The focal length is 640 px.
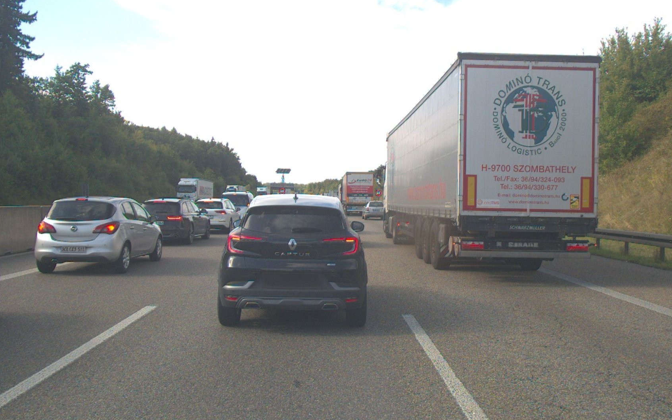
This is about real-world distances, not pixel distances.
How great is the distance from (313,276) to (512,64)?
616 cm

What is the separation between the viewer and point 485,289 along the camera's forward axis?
36.9 ft

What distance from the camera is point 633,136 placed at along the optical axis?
3470cm

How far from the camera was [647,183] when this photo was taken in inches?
1142

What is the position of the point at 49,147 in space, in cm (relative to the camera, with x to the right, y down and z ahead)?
(-3329, -688, 7500)

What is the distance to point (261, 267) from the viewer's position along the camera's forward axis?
283 inches

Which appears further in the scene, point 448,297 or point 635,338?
point 448,297

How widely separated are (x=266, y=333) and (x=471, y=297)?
13.9ft

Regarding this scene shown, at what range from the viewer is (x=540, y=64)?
36.7 feet

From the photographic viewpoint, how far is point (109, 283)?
459 inches

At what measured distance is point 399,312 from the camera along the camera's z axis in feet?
29.3

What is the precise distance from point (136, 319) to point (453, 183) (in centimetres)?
602

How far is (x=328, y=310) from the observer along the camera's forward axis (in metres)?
7.14

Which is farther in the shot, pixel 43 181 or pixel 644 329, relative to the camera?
pixel 43 181

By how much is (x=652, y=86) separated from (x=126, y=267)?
45576 mm

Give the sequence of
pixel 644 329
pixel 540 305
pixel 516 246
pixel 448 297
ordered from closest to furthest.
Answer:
pixel 644 329, pixel 540 305, pixel 448 297, pixel 516 246

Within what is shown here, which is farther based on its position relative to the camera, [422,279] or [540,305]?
[422,279]

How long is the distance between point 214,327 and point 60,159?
70.3 metres

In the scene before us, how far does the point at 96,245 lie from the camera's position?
12.3 meters

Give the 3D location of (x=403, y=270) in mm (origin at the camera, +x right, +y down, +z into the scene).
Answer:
(1459, 1252, 13880)

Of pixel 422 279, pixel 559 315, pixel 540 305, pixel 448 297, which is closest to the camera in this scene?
pixel 559 315

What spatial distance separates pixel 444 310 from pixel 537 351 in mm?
2336

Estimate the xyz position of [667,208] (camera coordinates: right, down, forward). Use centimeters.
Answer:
(1223, -6, 2335)
